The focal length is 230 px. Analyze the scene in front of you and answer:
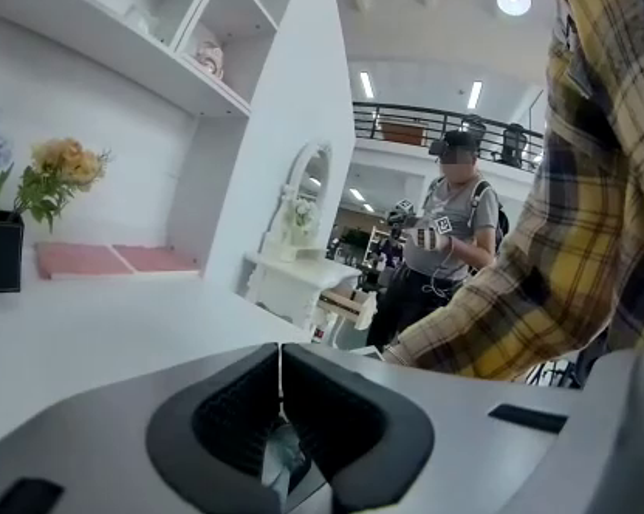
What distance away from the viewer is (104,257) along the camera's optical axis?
1.392 ft

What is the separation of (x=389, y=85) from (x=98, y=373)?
235.30 inches

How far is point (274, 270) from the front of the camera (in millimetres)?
1125

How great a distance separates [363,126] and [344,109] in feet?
8.307

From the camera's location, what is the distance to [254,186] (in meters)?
1.061

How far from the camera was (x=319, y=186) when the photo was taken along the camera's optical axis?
1740mm

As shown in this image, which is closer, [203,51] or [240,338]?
[240,338]

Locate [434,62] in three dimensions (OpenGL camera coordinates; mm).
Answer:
(2418, 3738, -3658)

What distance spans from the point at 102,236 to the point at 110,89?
16.04 inches

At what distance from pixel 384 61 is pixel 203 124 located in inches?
202.83

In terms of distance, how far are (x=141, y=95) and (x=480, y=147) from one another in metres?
4.860

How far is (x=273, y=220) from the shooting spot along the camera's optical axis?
1.303 metres

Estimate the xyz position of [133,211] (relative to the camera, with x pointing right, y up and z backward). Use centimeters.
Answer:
(-55.3, 12.8, -54.4)

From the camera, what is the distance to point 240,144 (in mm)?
582

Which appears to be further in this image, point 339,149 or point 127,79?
point 339,149

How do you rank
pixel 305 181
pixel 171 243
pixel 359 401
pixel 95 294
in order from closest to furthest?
1. pixel 359 401
2. pixel 95 294
3. pixel 171 243
4. pixel 305 181

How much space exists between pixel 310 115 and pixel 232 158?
993 mm

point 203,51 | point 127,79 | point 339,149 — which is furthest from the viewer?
point 339,149

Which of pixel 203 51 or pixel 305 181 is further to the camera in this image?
pixel 305 181

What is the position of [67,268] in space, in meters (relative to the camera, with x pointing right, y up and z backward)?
(-0.500, -0.039, -0.302)

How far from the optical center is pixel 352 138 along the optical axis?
226.1 cm

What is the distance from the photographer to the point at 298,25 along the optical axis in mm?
913

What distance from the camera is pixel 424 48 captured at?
3459mm
